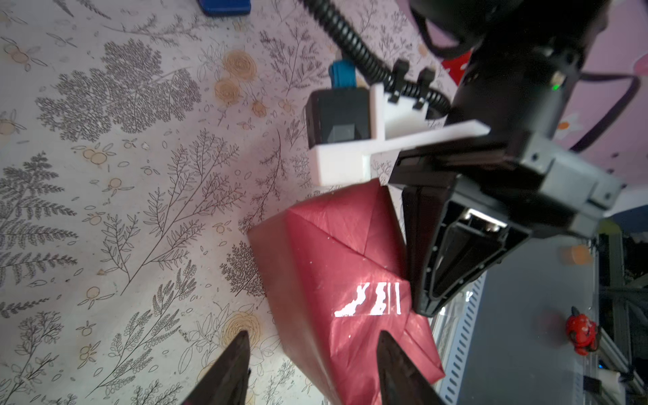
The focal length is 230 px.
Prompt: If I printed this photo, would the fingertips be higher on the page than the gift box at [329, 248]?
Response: No.

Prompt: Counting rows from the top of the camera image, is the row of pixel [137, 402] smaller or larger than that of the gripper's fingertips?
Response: Larger.

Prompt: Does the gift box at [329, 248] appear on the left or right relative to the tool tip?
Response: Right.

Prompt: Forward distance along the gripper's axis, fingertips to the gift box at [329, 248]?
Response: 52 mm.

